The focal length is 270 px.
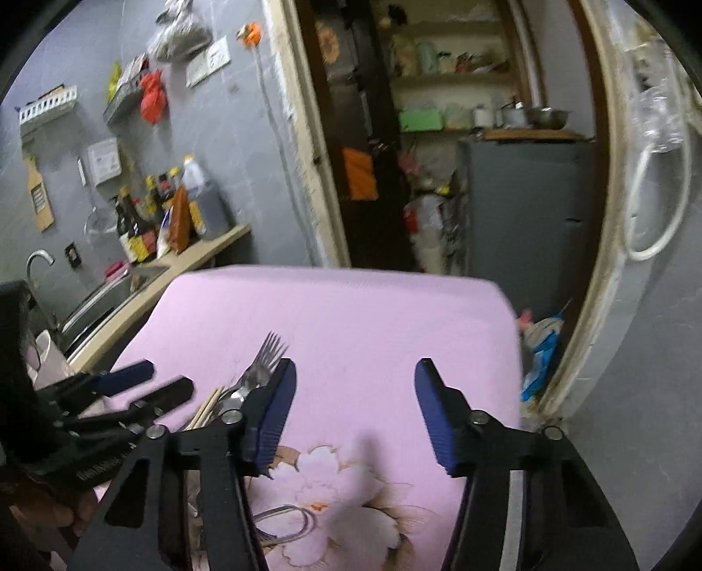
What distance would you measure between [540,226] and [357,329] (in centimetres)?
83.8

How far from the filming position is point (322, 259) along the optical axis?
0.70 metres

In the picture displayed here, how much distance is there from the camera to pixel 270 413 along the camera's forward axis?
81mm

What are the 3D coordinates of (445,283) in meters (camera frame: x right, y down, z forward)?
(0.109, -0.016, 0.303)

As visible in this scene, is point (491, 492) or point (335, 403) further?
point (335, 403)

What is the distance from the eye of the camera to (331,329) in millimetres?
273

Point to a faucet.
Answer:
[39,253]

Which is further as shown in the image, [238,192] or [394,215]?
[394,215]

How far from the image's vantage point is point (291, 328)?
28.4 cm

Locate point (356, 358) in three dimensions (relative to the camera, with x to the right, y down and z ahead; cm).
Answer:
(0.3, 5.5, 24.0)

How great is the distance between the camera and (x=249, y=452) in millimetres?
64

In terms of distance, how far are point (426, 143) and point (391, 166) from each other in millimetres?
556

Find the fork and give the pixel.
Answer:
(270, 352)

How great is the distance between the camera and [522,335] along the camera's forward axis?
0.90m

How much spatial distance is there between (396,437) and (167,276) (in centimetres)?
60.3

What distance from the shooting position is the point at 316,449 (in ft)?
0.58

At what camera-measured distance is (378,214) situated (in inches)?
53.22

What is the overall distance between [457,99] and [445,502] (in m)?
1.91

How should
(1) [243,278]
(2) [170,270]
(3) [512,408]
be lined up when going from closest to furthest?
(3) [512,408] → (1) [243,278] → (2) [170,270]
